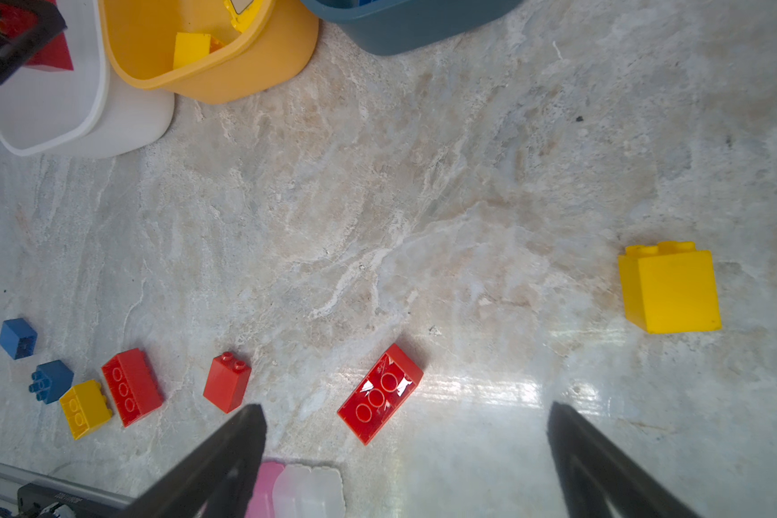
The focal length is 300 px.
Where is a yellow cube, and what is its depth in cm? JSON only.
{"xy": [87, 412], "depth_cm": 32.6}
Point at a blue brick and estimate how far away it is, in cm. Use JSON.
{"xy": [52, 377], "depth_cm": 35.0}
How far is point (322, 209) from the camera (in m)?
0.252
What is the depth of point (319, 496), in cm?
24.0
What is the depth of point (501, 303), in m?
0.212
